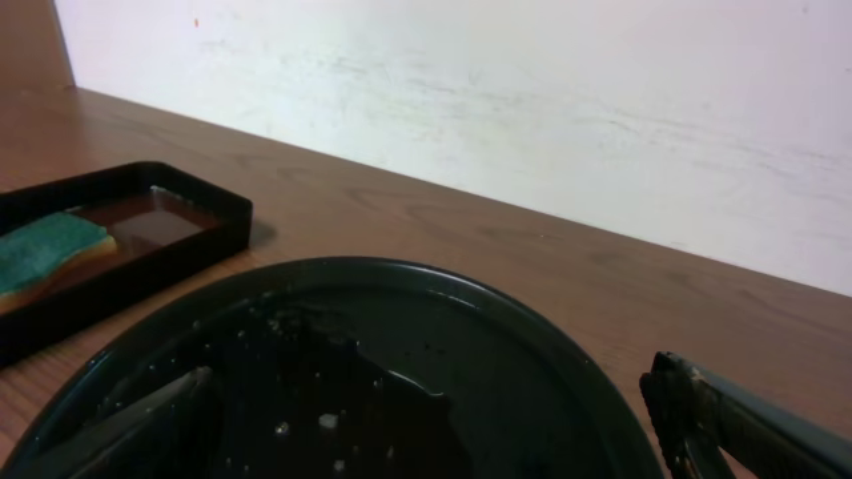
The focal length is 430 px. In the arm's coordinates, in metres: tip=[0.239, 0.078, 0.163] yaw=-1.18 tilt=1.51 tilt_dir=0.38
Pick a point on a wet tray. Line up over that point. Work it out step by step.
Wet tray: at (506, 359)
Going straight down, the gripper lands: below the picture
Gap right in the picture ≈ 0.086 m
Gap up in the picture ≈ 0.192 m
Picture right, in the arm's axes = (cos(yaw), sin(yaw)) = (cos(-1.18), sin(-1.18)) = (0.381, -0.925)
Picture up, in the arm's axes = (-sin(yaw), cos(yaw)) = (0.925, 0.381)
Move = gap right * picture right + gap up * picture up = 0.086 * (0.381, -0.925) + 0.192 * (0.925, 0.381) = (0.210, -0.006) m
Goal = tip + move = (0.239, 0.078) + (0.210, -0.006) = (0.449, 0.072) m
Length of the move = sqrt(0.210^2 + (-0.006)^2) = 0.210 m
Lined up before moving (within 0.02 m)? 0.210 >= 0.02, so no
